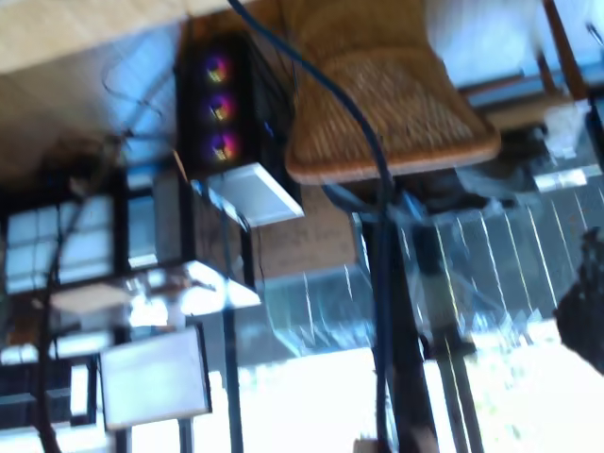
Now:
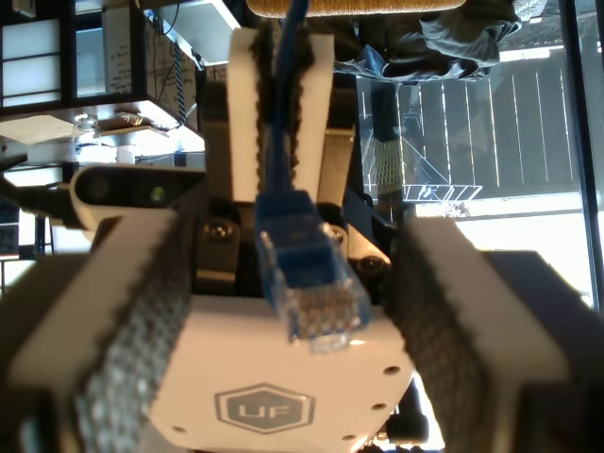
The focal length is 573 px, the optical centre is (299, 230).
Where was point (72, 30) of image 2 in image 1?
[125, 204]
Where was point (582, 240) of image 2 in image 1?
out of view
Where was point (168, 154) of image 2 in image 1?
[217, 311]
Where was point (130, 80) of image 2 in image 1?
[180, 245]
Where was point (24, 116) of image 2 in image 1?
[78, 289]
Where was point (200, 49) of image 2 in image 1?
[244, 210]
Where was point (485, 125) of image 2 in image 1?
[532, 251]
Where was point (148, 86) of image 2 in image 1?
[197, 248]
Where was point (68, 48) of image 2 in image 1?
[121, 221]
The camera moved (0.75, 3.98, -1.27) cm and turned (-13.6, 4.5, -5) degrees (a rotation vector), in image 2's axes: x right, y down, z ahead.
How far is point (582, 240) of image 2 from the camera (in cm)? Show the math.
In image 1: out of view, so can't triangulate
Depth by eye ~ 254.4 cm
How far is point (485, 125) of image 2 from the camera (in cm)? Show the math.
In image 1: (532, 251)
Lens distortion: small
Without the rotation = (532, 251) rotated by (13.6, -4.5, 5) degrees = (487, 133)
Parallax in y = 133 - 125 = 8 px, too small to triangulate
Depth by eye ~ 257.7 cm
